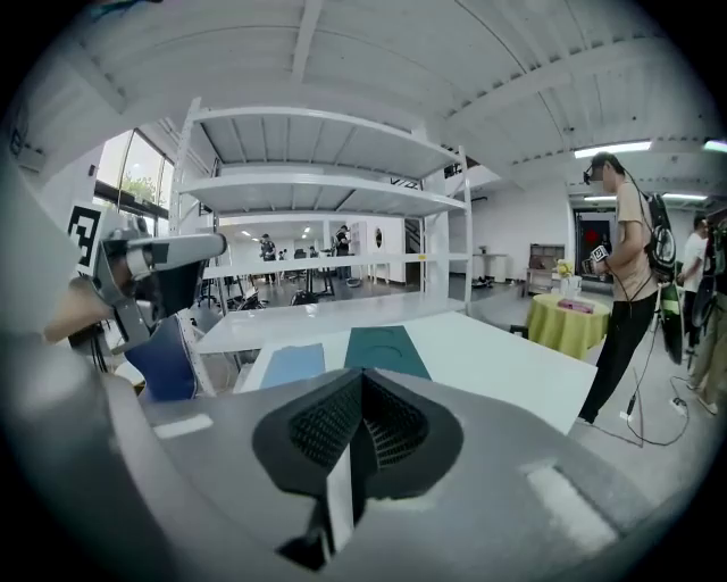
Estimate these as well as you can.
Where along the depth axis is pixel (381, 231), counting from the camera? 449.6 centimetres
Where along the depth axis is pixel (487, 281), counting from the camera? 346.1 centimetres
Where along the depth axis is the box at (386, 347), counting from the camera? 36.8 centimetres
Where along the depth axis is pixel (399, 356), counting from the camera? 33.2 centimetres
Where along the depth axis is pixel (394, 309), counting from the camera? 128.8 centimetres
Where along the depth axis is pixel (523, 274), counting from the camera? 331.5 centimetres
